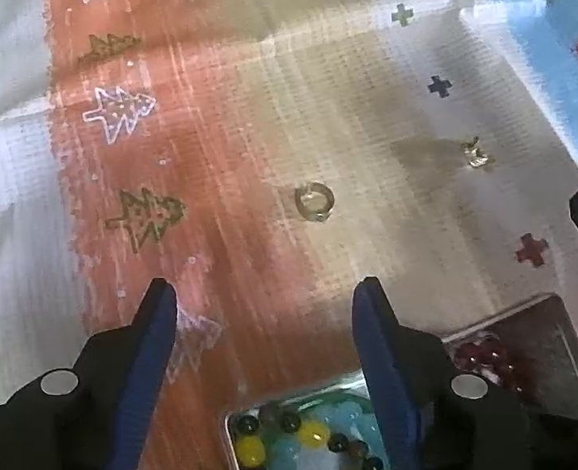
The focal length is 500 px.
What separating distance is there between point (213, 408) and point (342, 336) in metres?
0.072

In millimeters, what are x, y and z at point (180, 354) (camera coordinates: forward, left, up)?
(230, 52, -59)

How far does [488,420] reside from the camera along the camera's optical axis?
7.6cm

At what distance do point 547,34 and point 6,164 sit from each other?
38.5 centimetres

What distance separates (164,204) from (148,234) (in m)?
0.019

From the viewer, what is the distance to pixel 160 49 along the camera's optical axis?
287 mm

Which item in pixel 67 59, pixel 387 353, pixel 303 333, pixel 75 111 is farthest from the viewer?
pixel 67 59

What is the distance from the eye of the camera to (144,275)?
24.2 cm

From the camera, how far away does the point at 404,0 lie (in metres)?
0.300

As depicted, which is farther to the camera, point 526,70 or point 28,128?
point 526,70

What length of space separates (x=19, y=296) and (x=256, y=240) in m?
0.129

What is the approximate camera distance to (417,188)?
0.270 meters

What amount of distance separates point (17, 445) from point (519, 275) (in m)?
0.250

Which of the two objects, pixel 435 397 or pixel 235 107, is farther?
pixel 235 107

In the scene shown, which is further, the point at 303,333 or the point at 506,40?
the point at 506,40

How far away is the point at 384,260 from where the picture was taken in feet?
0.838

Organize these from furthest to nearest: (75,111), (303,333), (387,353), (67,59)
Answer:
(67,59) → (75,111) → (303,333) → (387,353)

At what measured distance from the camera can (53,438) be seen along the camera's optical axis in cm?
6.9

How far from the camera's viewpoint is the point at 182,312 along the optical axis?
0.238m

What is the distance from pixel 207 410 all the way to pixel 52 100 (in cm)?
19.7

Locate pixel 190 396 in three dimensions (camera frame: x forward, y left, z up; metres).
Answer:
(0.223, 0.045, -0.077)

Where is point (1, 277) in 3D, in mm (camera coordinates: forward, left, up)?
(232, 153, -27)

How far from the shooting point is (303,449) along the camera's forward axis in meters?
0.209
